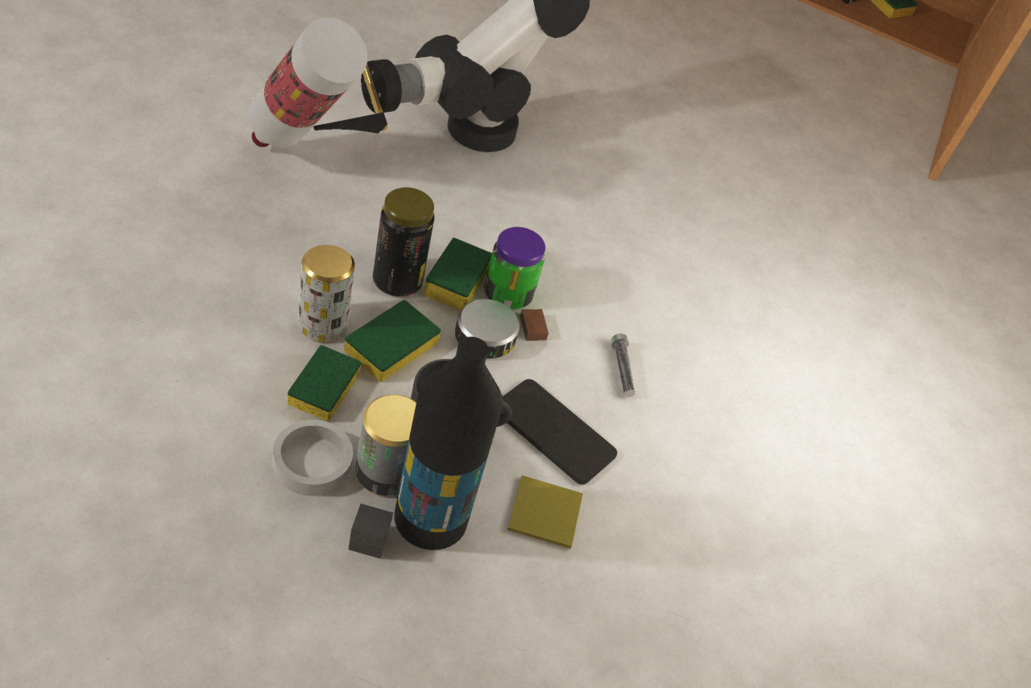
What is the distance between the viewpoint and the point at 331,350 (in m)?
1.399

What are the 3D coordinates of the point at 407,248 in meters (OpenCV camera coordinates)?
(-0.143, -0.126, 1.442)

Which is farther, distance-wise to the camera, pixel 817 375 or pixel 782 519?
pixel 817 375

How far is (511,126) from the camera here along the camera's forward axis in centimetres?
176.2

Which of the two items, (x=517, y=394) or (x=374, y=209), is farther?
(x=374, y=209)

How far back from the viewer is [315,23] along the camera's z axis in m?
1.378

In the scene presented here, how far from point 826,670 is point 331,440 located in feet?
2.115

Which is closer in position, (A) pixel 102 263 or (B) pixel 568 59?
(A) pixel 102 263

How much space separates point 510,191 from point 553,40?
0.448 metres

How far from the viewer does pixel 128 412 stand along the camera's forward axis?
1.310 meters

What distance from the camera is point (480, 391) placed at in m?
1.085

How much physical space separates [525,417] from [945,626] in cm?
57.5

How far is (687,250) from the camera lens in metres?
1.698

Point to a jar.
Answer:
[403,242]

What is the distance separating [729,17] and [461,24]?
22.40 inches

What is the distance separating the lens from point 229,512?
1.248 metres

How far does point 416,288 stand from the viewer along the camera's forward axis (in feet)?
4.972

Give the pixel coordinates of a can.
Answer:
[489, 325]

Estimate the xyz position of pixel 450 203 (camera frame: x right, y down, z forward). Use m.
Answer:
(-0.099, -0.215, 1.666)
